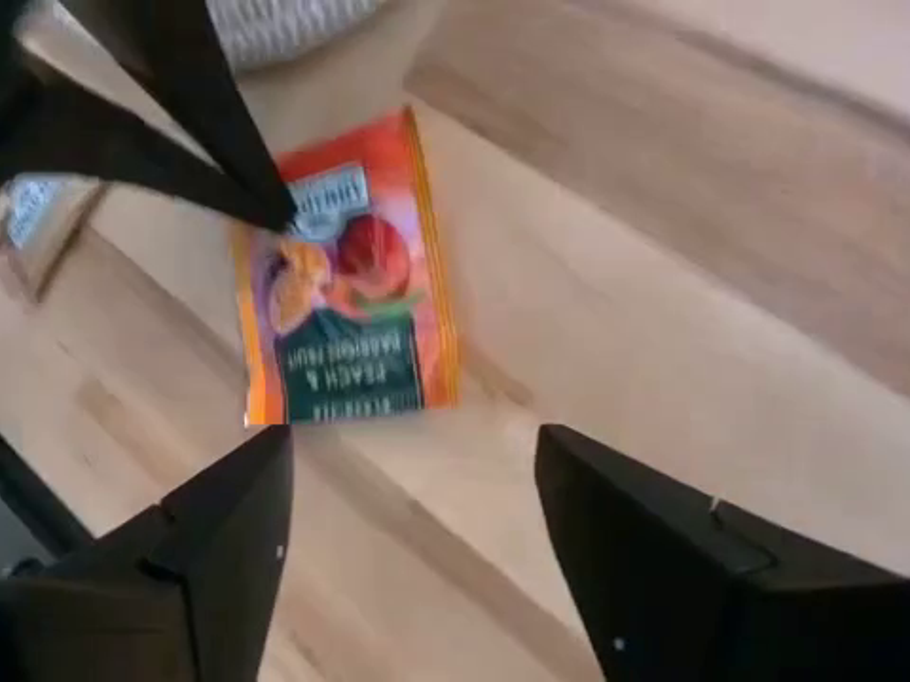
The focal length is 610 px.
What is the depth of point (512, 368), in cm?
15.3
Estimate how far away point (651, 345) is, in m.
0.140
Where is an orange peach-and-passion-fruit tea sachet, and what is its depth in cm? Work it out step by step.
Position in the image: (349, 340)
Edges: (327, 143), (355, 418)
Apparent size = √((355 - 327)² + (418 - 143)²) = 276 px
Real size ≈ 7.5 cm
Depth = focal length × real size / apparent size = 610 × 7.5 / 276 = 16.6 cm
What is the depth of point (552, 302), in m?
0.148
